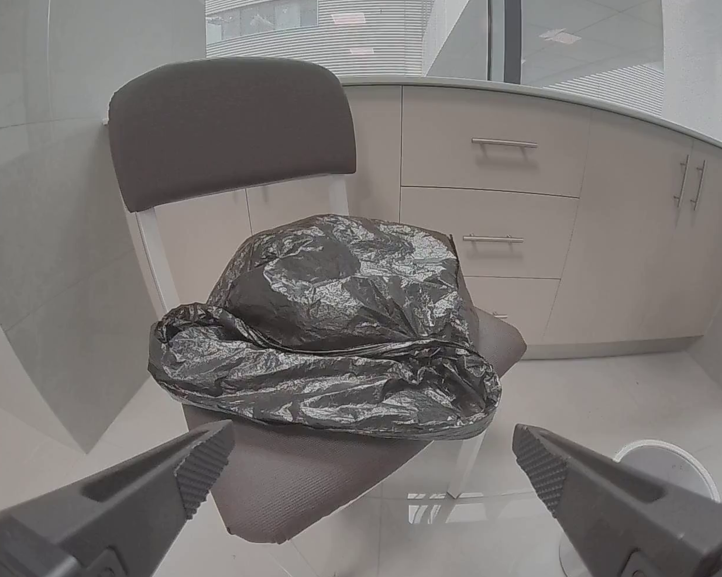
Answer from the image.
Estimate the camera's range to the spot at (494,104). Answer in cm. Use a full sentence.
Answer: The spot at (494,104) is at a depth of 55.2 cm.
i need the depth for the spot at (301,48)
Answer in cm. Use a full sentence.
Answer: The range from the camera to the spot at (301,48) is 96.9 cm.
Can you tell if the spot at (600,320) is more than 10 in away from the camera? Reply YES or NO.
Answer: YES
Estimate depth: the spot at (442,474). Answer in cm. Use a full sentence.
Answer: The spot at (442,474) is at a depth of 61.7 cm.
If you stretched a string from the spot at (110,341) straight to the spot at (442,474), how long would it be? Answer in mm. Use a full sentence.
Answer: The direct distance between the spot at (110,341) and the spot at (442,474) works out to 969 mm.
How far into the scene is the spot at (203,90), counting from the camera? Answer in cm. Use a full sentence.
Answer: From the viewpoint of this photo, the spot at (203,90) is 33.9 cm away.
